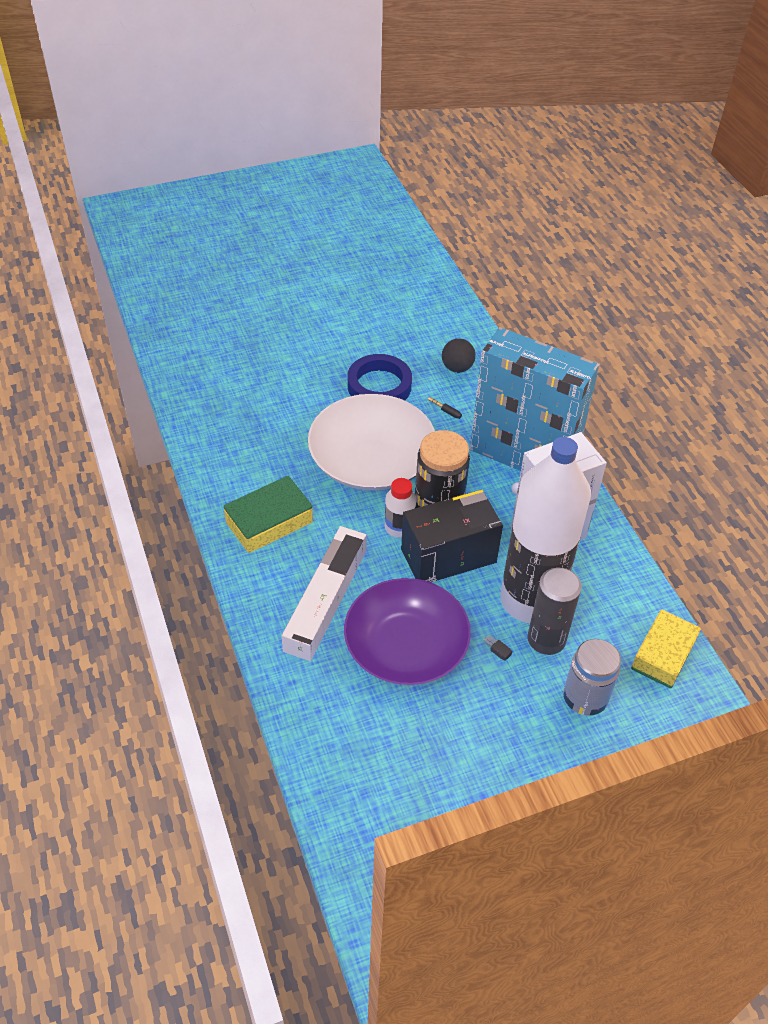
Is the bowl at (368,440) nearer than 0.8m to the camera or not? no
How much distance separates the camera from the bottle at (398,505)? 1.51m
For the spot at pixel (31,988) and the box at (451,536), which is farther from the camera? the spot at pixel (31,988)
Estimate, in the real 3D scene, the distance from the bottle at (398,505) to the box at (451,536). 0.10m
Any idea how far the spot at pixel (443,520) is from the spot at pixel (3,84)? 0.98m
